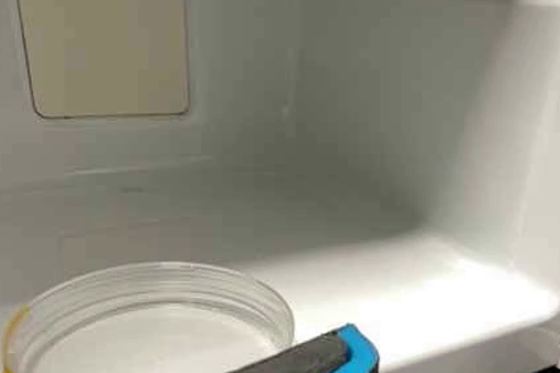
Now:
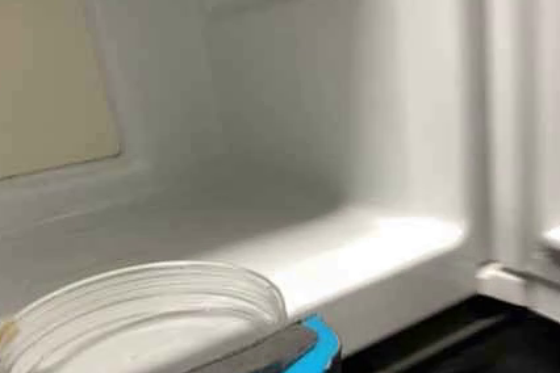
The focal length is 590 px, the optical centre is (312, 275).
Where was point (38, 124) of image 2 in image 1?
[107, 66]
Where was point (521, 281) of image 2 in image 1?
out of view
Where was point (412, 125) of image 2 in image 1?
[531, 175]
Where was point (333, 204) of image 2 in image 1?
[408, 225]
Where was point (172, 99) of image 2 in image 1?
[251, 65]
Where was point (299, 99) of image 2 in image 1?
[396, 103]
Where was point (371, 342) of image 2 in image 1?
out of view
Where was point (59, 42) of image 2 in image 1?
out of view
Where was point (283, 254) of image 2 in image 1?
[355, 281]
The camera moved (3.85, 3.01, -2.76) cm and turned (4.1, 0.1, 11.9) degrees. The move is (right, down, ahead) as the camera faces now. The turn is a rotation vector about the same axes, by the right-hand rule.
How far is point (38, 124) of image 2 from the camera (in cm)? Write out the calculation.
Same point in image 1: (107, 66)
Lens distortion: small
Without the rotation = (107, 66) rotated by (-4.1, -0.1, -11.9) degrees = (76, 158)
Shift in x = 76 − 38 = 38 px
Pixels from centre = 76 − 312 = -236 px
Depth = (focal length × move right − pixels from centre × move ahead) / shift = (590 × 3.85 − (-236) × (-2.76)) / 38 = (2271.5 − 651.36) / 38 = 1620.14 / 38 = 42.6 cm
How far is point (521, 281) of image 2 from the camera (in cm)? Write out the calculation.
Same point in image 1: out of view, so can't triangulate
Estimated depth ≈ 28.9 cm
